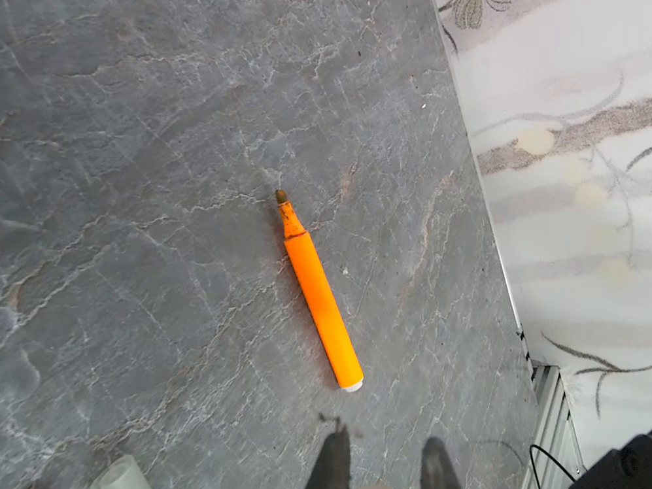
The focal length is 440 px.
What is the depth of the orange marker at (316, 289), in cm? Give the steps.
Physical size ≈ 12.1 cm
Endpoints: (278, 190), (355, 389)
Size in pixels = sqrt((355 - 278)^2 + (389 - 190)^2) = 213 px
Depth = focal length * physical size / size in pixels = 440 * 12.1 / 213 = 25.0 cm
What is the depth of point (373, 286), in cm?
31.9
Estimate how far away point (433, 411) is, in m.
0.36
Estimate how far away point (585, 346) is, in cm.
62.0
